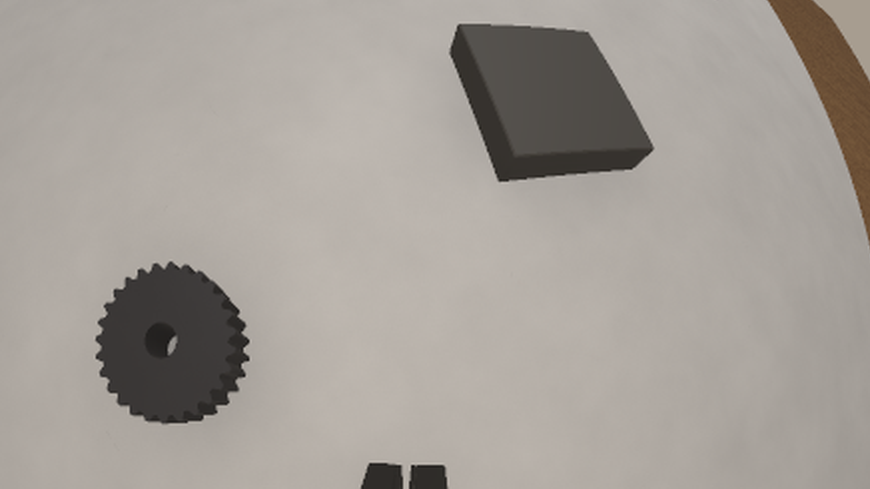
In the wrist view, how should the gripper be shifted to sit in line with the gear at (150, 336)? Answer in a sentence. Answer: You'd go 95mm left and 42mm up.
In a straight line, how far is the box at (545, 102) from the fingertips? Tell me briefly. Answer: About 176mm.
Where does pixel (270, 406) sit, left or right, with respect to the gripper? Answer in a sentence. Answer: I'd say left.
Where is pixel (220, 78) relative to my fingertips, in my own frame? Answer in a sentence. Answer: Move 106mm left, 145mm up and 108mm forward.
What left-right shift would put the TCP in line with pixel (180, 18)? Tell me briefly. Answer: Just about 151mm left.
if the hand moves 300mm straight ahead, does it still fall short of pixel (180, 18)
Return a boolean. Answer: False
